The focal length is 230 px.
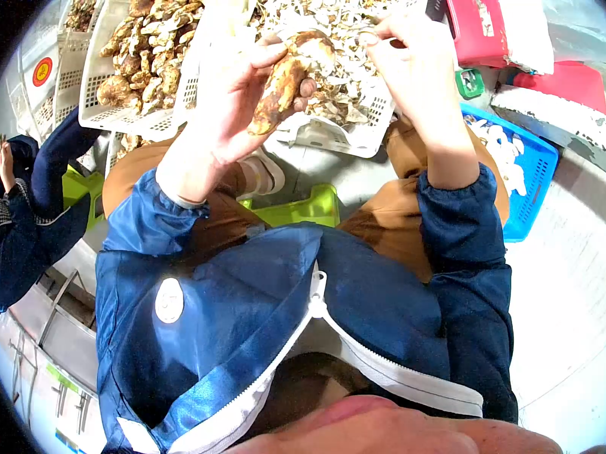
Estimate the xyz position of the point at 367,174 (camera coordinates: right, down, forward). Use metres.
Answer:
(0.222, -0.184, 0.774)

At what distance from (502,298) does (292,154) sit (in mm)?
697

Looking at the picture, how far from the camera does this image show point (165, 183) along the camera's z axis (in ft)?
0.662

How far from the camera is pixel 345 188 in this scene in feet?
2.691

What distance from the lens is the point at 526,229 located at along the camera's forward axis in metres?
0.610

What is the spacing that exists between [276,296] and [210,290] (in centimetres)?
4.2

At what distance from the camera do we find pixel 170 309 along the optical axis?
13.1 centimetres

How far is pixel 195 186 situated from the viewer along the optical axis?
212 mm

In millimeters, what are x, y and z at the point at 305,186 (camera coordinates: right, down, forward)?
(7, -145, 821)

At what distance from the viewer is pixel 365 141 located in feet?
1.283

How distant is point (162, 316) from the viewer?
5.10 inches

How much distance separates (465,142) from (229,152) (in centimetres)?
22.4

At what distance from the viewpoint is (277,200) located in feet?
2.888

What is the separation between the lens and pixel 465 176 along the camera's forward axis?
0.182 m

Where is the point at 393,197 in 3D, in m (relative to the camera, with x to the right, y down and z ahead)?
(0.157, -0.052, 0.381)
